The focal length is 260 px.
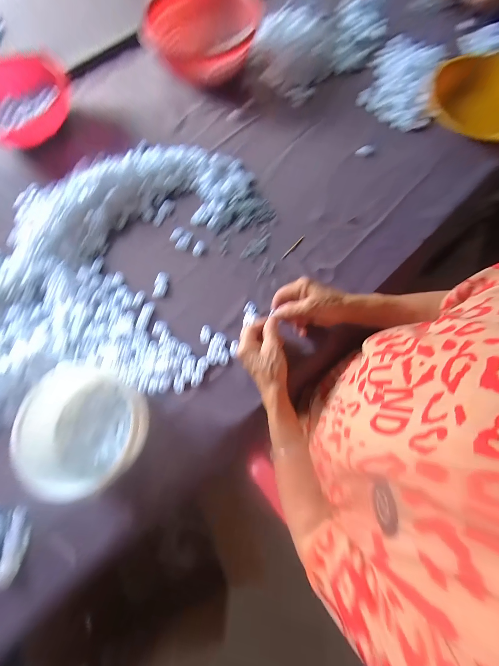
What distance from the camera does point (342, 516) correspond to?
0.843 feet

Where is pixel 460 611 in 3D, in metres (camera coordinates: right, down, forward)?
(0.118, 0.156, 0.143)

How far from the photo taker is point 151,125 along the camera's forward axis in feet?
2.051

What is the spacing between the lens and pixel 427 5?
55.6 cm

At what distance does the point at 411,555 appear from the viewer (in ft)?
0.584

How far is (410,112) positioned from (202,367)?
26.51 inches

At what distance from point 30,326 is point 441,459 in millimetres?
581

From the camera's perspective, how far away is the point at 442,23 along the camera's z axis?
579mm

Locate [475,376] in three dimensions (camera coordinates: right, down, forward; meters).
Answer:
(0.164, 0.031, 0.186)

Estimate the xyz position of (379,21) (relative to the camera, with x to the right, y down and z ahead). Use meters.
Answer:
(0.295, -0.708, 0.582)

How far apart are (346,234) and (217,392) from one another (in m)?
0.372

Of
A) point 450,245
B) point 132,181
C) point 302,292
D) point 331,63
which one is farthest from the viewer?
point 450,245

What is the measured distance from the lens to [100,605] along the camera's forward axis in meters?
0.663

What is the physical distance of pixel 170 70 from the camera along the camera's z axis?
1.811ft

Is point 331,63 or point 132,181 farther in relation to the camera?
point 331,63

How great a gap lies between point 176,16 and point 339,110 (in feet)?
1.969

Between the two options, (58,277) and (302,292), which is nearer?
(302,292)

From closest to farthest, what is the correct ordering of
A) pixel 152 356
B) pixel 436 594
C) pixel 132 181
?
1. pixel 436 594
2. pixel 152 356
3. pixel 132 181

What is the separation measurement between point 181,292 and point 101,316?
14.5cm

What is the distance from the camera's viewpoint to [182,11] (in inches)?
28.08

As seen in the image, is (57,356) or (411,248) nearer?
(57,356)

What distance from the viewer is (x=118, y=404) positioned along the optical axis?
40.2cm

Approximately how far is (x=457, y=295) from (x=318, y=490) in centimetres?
30.6
